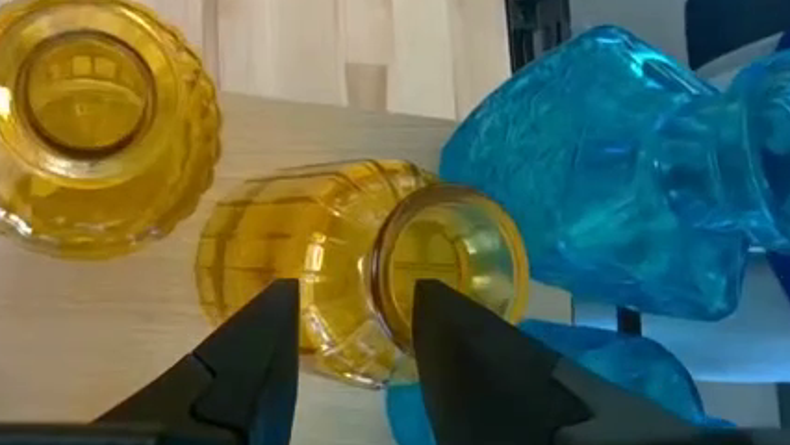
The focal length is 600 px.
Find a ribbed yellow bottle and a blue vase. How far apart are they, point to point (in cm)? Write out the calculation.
Ribbed yellow bottle: pixel (351, 275), depth ≈ 11.4 cm
Blue vase: pixel (649, 167), depth ≈ 15.0 cm
Gap across the image ≈ 8.1 cm
Depth gap = 15.0 − 11.4 = 3.6 cm
Distance = √(gap across the image² + depth gap²) = √(8.1² + 3.6²) = 8.9 cm
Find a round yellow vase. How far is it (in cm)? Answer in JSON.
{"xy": [76, 121], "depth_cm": 11.1}
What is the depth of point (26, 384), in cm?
18.9
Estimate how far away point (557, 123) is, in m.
0.169
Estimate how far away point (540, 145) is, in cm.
17.2
